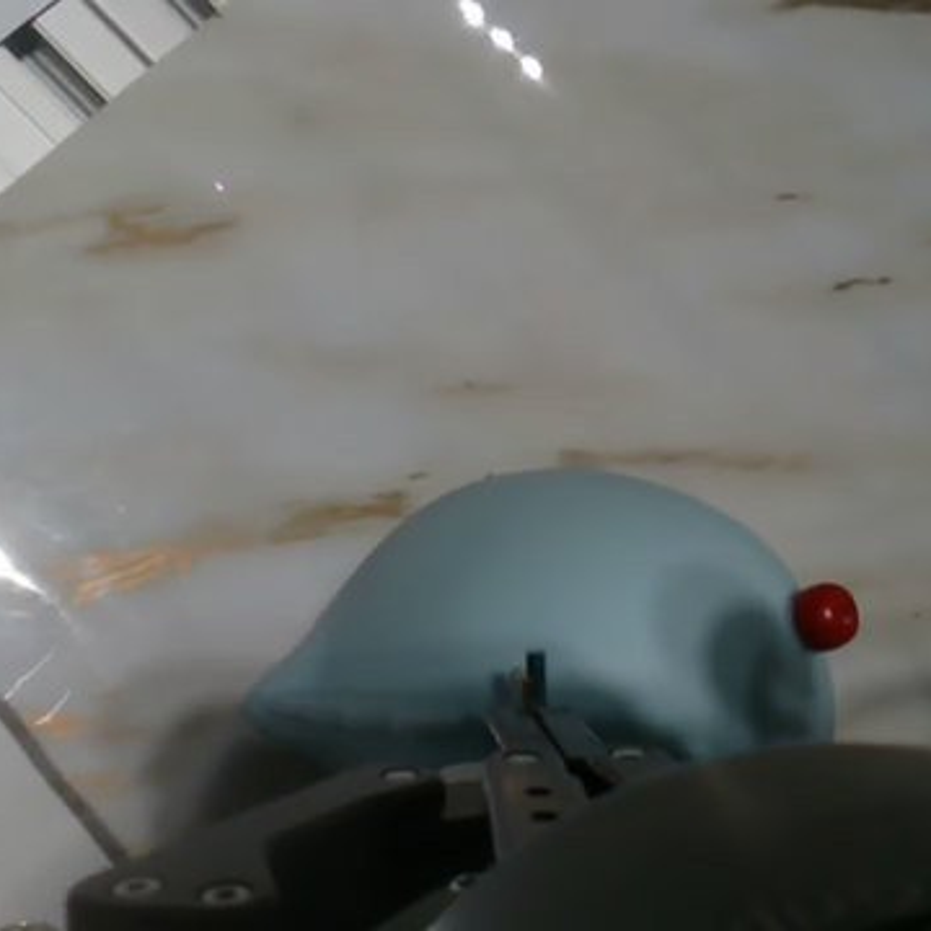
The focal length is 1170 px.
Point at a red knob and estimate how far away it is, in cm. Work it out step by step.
Position in the image: (823, 606)
Endpoints: (826, 585), (826, 650)
Size in pixels = 650 - 585 = 65 px
Physical size ≈ 1.3 cm
Distance from the camera = focal length * physical size / size in pixels = 1170 * 1.3 / 65 = 23.4 cm
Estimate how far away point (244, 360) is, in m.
0.336
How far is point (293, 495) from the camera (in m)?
0.334
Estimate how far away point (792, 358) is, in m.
0.374
